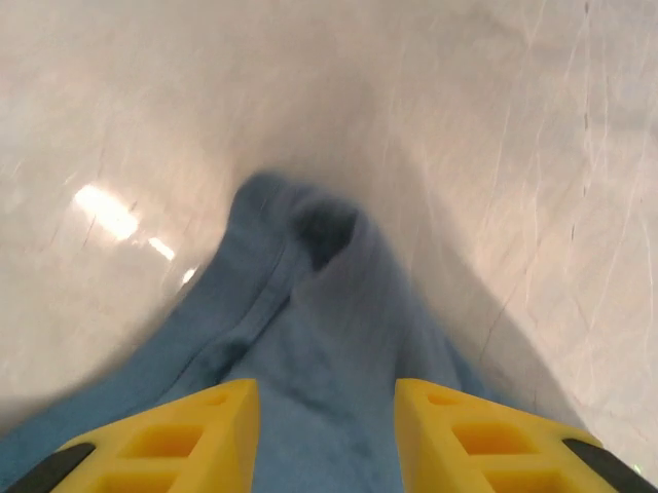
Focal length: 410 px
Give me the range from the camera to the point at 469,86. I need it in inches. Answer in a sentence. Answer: The point at 469,86 sits about 4.7 inches away.
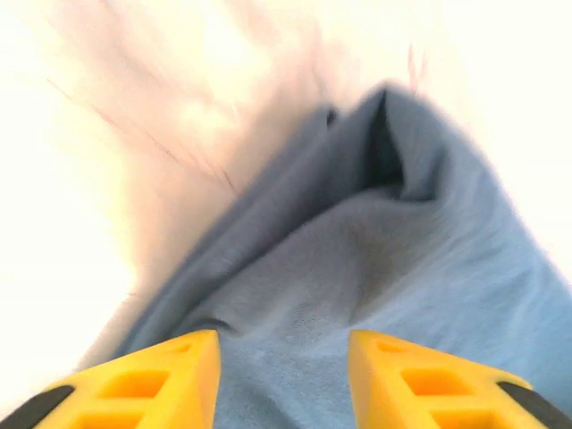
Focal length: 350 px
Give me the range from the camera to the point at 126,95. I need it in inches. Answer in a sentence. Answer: The point at 126,95 sits about 3.2 inches away.
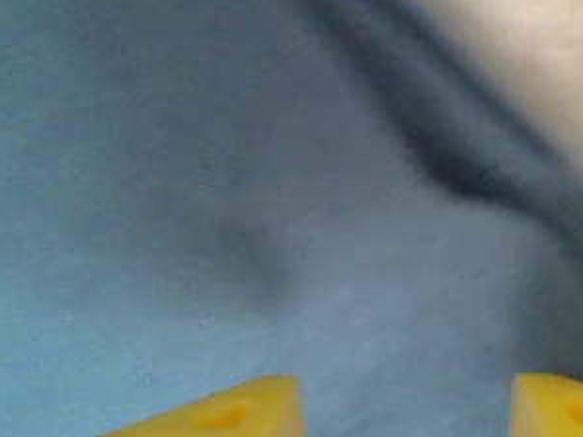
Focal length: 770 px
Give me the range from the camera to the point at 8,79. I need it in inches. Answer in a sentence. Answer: The point at 8,79 sits about 3.1 inches away.
